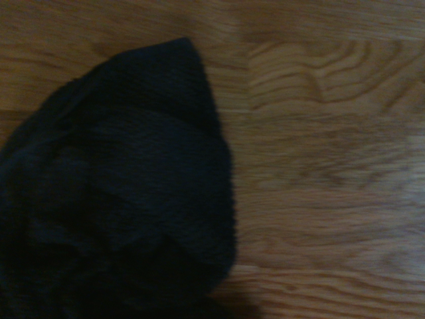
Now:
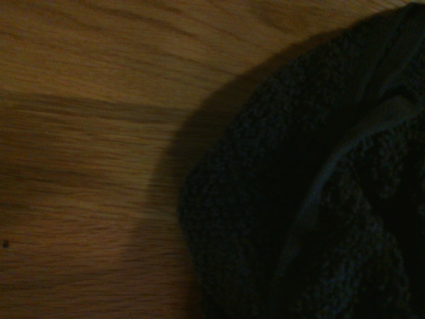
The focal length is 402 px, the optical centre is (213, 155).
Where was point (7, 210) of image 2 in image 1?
out of view
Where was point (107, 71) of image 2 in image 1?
[14, 87]
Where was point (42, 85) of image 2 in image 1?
out of view
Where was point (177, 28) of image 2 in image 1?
[54, 59]
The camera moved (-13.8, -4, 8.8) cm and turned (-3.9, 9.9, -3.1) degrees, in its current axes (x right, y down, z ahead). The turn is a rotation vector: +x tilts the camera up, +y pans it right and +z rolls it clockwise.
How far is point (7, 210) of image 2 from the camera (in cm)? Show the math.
Same point in image 1: out of view, so can't triangulate
Depth by eye ≈ 15.8 cm
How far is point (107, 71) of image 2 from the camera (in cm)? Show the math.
Same point in image 1: (14, 87)
Lens distortion: small
With the camera's turn undone = (14, 87) rotated by (3.9, -9.9, 3.1) degrees = (-80, 35)
Parallax in x = -80 − 107 = -187 px
Pixels from centre = -80 − 213 = -293 px
Depth = (focal length × move right − pixels from centre × move ahead) ÷ parallax = (402 × (-13.8) − (-293) × 8.8) ÷ (-187) = (-5547.6 − (-2578.4)) ÷ (-187) = -2969.2 ÷ (-187) = 15.9 cm
